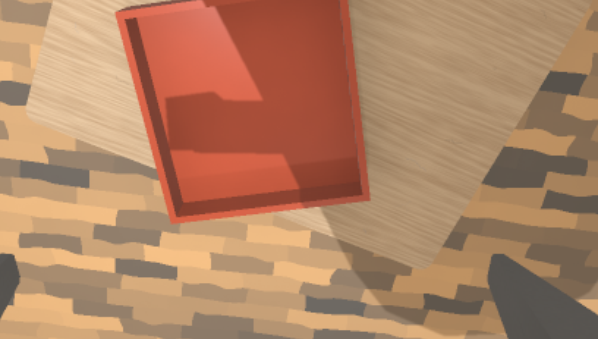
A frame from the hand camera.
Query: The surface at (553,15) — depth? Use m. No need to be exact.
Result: Estimated at 0.29 m.
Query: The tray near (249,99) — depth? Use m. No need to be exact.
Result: Estimated at 0.32 m.
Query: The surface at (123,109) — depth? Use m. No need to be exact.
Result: Estimated at 0.33 m.
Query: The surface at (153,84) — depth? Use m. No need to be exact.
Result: Estimated at 0.31 m.
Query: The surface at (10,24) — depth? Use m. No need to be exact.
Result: Estimated at 0.31 m.
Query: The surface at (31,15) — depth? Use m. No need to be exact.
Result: Estimated at 0.30 m.
